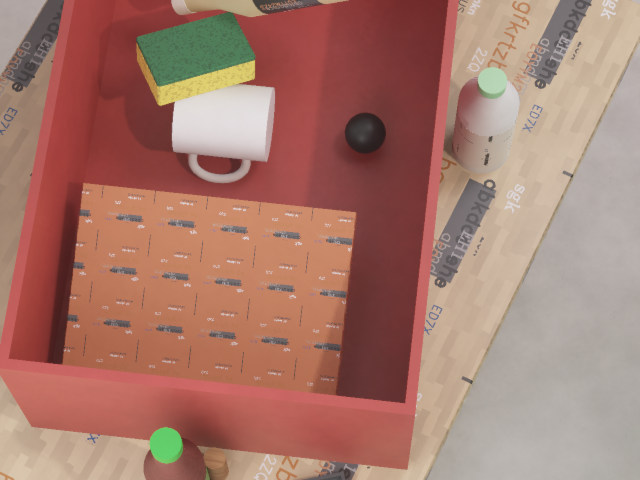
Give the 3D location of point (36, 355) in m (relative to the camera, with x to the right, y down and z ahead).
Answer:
(-0.290, 0.118, 1.921)

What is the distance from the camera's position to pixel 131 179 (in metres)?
2.084

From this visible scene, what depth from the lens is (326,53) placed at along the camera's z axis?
7.006 ft

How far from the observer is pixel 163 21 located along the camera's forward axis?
2152mm

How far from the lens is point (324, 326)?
1.941 m

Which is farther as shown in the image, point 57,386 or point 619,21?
point 619,21

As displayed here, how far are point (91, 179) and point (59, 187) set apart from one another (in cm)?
14.0

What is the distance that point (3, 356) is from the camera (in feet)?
5.865

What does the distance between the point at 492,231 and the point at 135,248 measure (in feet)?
1.300

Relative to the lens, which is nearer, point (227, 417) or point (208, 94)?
point (227, 417)

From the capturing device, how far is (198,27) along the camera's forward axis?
2019mm

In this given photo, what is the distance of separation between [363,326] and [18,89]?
48.1 centimetres

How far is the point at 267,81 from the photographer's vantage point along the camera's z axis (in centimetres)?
212.4

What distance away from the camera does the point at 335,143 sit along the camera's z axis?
2097 millimetres

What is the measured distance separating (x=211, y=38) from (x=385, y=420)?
47.9 cm

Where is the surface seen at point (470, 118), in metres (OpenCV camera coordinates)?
(0.158, -0.127, 1.971)

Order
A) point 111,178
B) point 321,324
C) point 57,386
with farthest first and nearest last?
point 111,178 > point 321,324 > point 57,386

